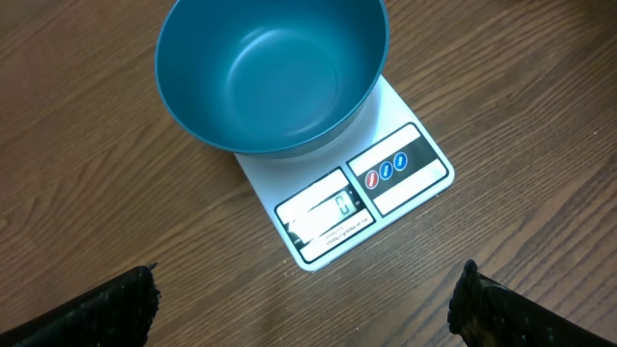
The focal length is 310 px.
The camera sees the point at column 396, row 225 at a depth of 268 mm.
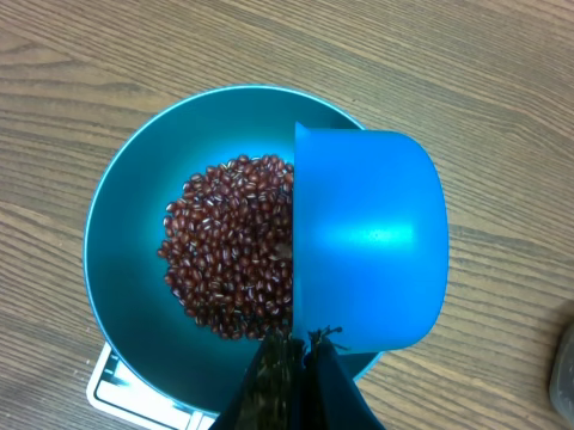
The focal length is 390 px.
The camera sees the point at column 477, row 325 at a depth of 298 mm.
